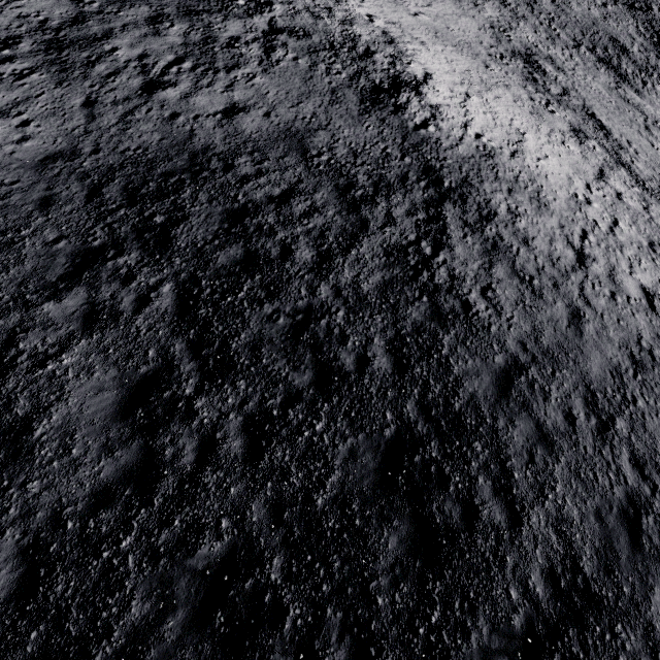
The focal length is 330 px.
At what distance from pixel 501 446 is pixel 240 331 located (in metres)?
7.12

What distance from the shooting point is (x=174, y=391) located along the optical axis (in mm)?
7504

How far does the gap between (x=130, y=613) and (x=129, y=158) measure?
39.1ft

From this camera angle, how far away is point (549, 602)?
6.59 meters

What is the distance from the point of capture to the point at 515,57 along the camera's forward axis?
101ft

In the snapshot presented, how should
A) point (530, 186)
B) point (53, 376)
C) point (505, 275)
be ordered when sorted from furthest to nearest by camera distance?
point (530, 186), point (505, 275), point (53, 376)

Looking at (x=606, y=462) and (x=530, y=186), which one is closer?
(x=606, y=462)

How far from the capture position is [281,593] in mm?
6020

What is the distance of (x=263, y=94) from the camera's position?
13.8m

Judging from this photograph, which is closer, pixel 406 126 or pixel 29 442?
pixel 29 442

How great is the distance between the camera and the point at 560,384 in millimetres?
9508

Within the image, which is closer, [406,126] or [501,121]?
[406,126]

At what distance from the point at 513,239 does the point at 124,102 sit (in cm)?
1520

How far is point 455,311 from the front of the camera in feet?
33.2

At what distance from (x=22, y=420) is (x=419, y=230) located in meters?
12.0

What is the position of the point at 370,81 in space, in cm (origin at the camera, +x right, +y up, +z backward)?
(209, 1273, -1694)

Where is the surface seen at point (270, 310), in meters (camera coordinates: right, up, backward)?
(-1.61, 0.52, -8.95)

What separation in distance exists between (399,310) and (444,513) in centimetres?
522

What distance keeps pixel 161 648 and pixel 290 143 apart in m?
14.4

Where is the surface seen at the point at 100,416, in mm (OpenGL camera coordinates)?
(-4870, -1828, -7004)

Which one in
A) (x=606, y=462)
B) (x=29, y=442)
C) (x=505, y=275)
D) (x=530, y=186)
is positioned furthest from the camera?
(x=530, y=186)

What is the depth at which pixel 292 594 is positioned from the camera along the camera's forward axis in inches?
238

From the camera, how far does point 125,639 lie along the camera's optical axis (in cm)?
541
